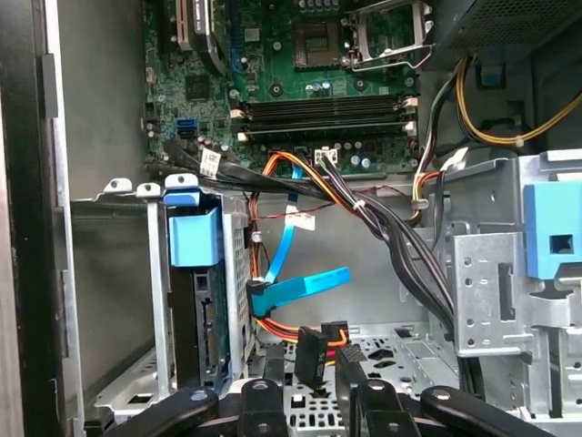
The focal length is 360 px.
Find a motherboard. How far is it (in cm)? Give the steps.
Pixel: (251, 79)
Edge pixels: (146, 88), (416, 88)
Apparent size = 416 − 146 = 270 px
Actual size ≈ 24.3 cm
Depth = focal length × actual size / apparent size = 360 × 24.3 / 270 = 32.4 cm
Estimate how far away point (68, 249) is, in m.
0.18
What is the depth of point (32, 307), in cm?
17.4
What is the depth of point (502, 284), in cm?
17.8
